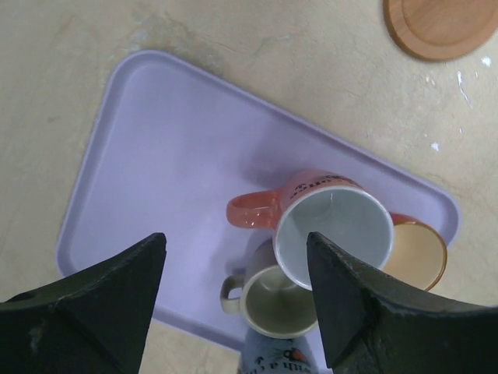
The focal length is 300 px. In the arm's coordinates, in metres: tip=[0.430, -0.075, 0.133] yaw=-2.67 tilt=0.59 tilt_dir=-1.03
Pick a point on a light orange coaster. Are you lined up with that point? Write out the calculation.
Light orange coaster: pixel (436, 30)
Going straight down, the gripper lands at: (242, 211)
Gap right in the picture ≈ 0.139 m
Gap up in the picture ≈ 0.121 m
Picture right, in the arm's axes = (cos(yaw), sin(yaw)) = (cos(-2.67), sin(-2.67)) = (-0.891, -0.454)
Picture up, in the arm's axes = (-sin(yaw), cos(yaw)) = (0.454, -0.891)
Move = gap right · picture right + gap up · picture up = 0.139 · (-0.891, -0.454) + 0.121 · (0.454, -0.891) = (-0.069, -0.171) m
New position = tip + move = (0.430, -0.075) + (-0.069, -0.171) = (0.361, -0.246) m
Distance to move = √((-0.069)² + (-0.171)²) = 0.184 m
Lined up (within 0.02 m)? 0.184 ≥ 0.02, so no
